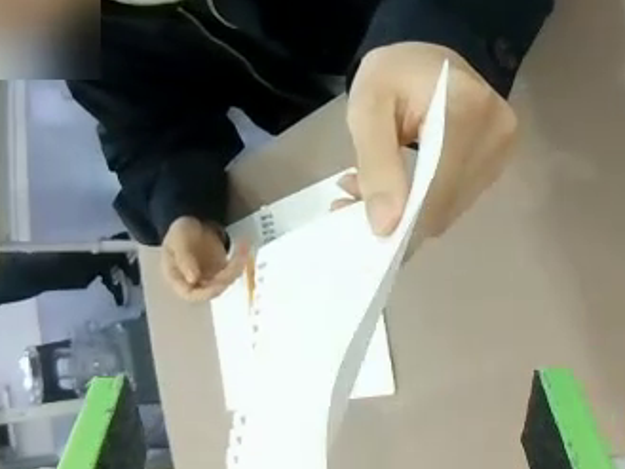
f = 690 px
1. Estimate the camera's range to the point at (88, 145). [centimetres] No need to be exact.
About 334 centimetres
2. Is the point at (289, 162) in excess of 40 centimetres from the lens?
Yes
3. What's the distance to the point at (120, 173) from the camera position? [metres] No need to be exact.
About 0.83 metres
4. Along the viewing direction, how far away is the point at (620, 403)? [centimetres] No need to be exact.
About 43 centimetres
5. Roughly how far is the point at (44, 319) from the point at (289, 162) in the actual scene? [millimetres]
About 3527 millimetres
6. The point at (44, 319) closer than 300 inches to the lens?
Yes
